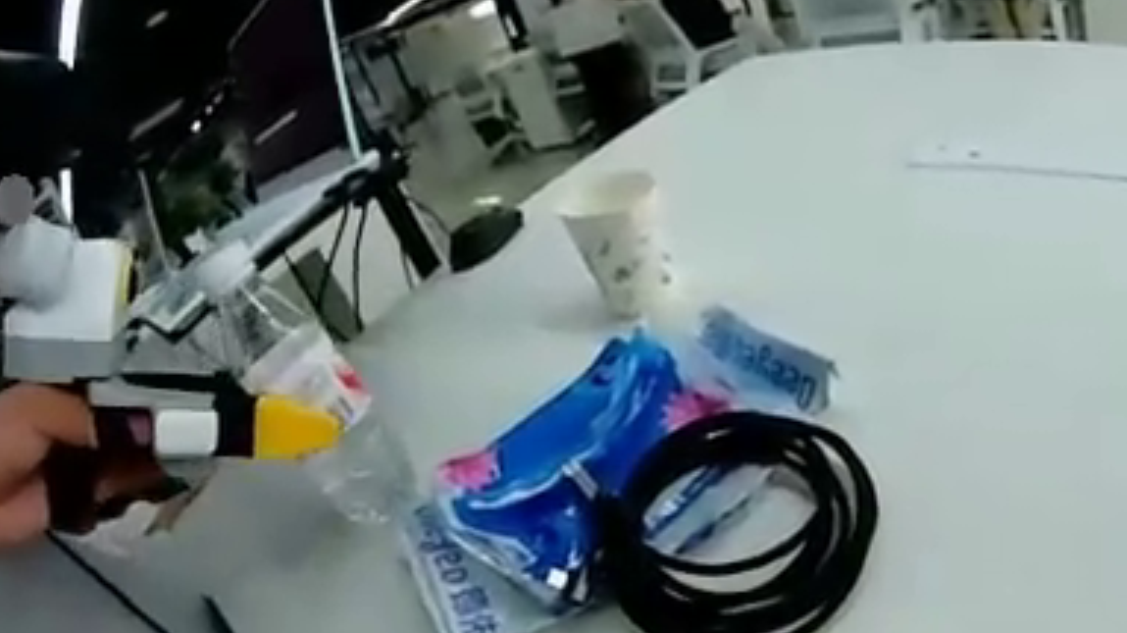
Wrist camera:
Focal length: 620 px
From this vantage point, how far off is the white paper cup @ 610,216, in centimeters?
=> 36 centimeters
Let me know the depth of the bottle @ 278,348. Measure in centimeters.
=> 26 centimeters
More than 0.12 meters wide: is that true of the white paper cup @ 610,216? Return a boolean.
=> False
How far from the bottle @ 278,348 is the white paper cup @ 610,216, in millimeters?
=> 203 millimeters
